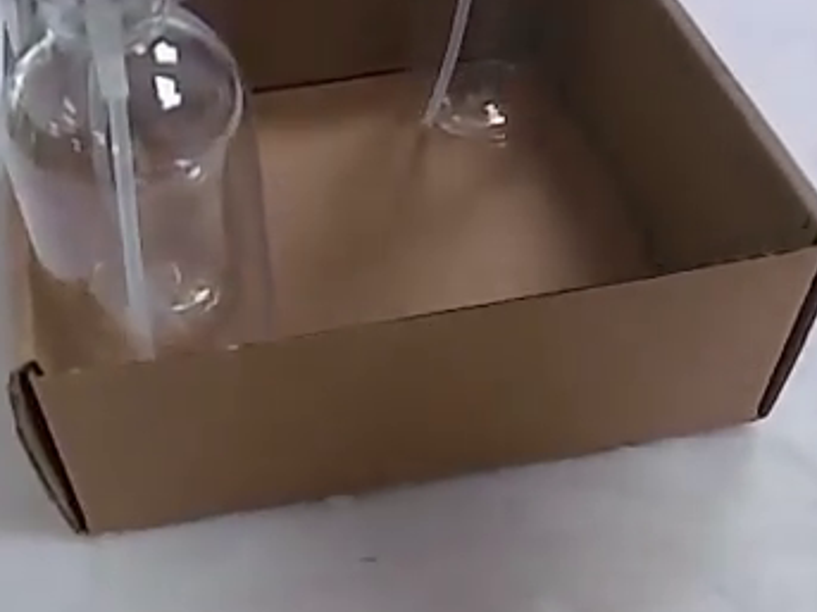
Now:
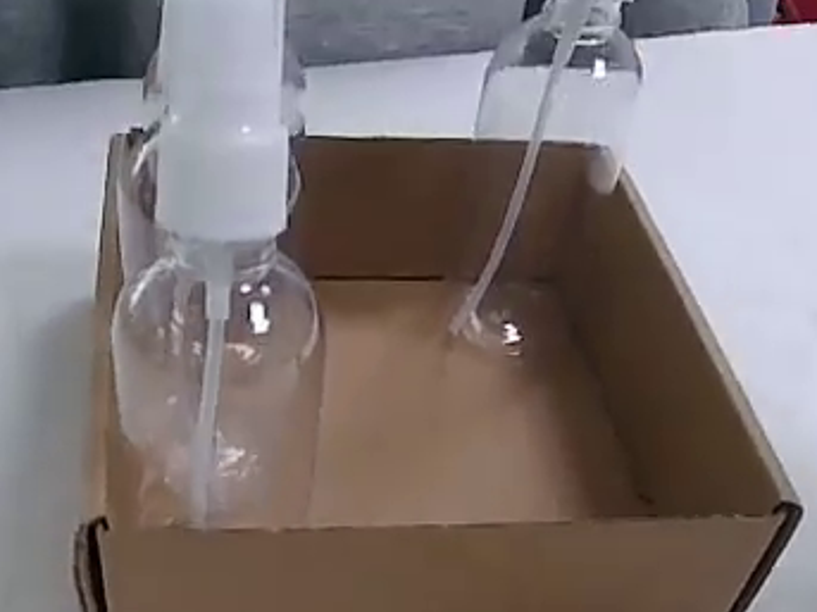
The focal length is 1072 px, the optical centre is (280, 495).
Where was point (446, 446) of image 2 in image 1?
[432, 247]
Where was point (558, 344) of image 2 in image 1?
[545, 114]
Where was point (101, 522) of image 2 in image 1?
[32, 368]
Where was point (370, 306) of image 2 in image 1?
[330, 109]
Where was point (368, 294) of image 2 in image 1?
[326, 97]
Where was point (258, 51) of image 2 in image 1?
out of view
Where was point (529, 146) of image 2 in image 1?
out of view
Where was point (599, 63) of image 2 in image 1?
out of view
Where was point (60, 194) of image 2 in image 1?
out of view
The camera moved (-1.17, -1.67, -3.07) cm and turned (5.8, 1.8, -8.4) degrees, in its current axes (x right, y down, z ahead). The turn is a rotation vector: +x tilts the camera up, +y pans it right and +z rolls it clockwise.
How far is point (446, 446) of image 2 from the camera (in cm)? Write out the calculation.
Same point in image 1: (432, 247)
Lens distortion: small
Without the rotation = (432, 247) rotated by (-5.8, -1.8, 8.4) degrees = (422, 381)
Parallax in y = 381 - 446 = -65 px
Pixels from centre = 381 - 495 = -114 px
Depth = (focal length * move down - pixels from centre * move ahead) / parallax = (1072 * (-1.67) - (-114) * (-3.07)) / (-65) = (-1790.24 - 349.98) / (-65) = -2140.22 / (-65) = 32.9 cm
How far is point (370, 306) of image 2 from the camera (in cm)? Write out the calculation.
Same point in image 1: (330, 109)
Lens distortion: small
Without the rotation = (330, 109) rotated by (-5.8, -1.8, 8.4) degrees = (342, 236)
Parallax in y = 236 - 306 = -70 px
Pixels from centre = 236 - 495 = -259 px
Depth = (focal length * move down - pixels from centre * move ahead) / parallax = (1072 * (-1.67) - (-259) * (-3.07)) / (-70) = (-1790.24 - 795.13) / (-70) = -2585.37 / (-70) = 36.9 cm
